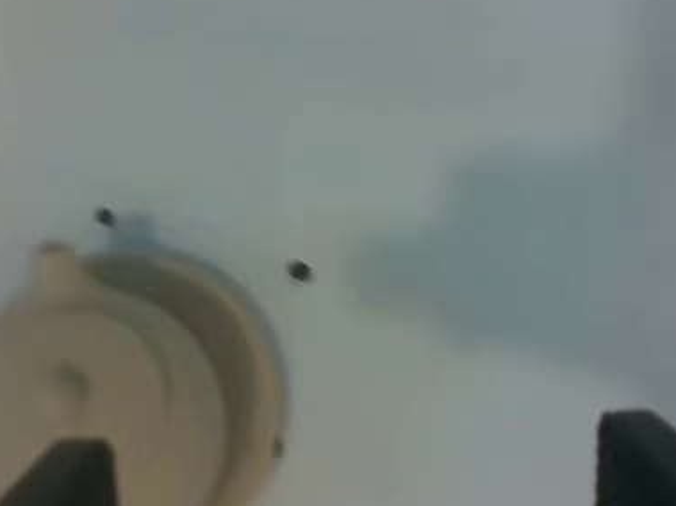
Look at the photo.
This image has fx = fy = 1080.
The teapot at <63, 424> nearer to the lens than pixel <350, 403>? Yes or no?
yes
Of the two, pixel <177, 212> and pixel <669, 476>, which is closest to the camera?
pixel <669, 476>
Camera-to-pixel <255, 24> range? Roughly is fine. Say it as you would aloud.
sixteen inches
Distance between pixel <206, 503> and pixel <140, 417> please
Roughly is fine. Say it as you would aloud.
two inches
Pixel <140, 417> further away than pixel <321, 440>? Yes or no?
no
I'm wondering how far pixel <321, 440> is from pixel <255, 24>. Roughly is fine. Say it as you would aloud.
six inches
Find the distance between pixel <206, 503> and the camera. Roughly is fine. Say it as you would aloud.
fourteen inches
